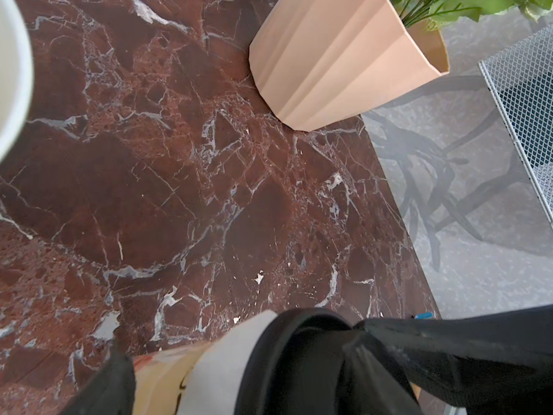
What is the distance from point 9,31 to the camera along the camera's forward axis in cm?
7.0

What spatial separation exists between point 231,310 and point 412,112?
0.552 m

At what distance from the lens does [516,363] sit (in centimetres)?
12.8

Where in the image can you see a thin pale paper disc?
[213, 377]

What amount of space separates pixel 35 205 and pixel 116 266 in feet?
0.227

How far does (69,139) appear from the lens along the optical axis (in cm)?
22.8

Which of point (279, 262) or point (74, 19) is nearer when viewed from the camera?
point (74, 19)

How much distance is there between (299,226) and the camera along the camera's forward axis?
0.412 metres

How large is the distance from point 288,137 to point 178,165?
0.632ft

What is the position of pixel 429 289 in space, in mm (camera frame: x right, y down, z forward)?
(280, 142, 641)

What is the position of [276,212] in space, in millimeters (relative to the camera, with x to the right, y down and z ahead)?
(-2, 5, 386)

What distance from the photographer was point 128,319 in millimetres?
229

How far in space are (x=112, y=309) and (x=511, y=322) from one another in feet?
0.746

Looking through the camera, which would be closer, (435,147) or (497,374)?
(497,374)

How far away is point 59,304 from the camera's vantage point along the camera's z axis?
0.199m

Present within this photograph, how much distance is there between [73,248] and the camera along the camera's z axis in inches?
8.39

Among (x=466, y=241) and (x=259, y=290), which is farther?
(x=466, y=241)

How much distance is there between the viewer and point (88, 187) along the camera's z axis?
0.754 feet
